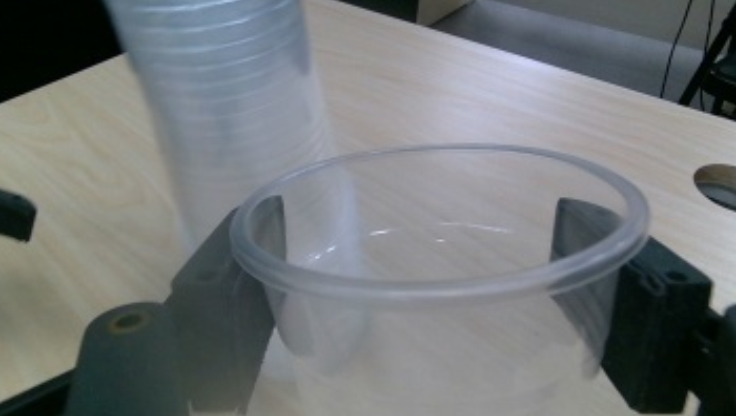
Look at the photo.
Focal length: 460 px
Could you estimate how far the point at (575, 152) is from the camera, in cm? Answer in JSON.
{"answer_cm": 33.5}

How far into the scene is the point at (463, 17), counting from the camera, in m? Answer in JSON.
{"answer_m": 2.153}

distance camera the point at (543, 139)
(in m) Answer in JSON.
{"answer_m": 0.348}

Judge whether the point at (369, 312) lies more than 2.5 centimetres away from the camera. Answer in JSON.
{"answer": true}

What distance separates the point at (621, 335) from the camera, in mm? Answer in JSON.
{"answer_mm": 73}

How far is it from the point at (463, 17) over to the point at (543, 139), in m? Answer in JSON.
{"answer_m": 2.024}

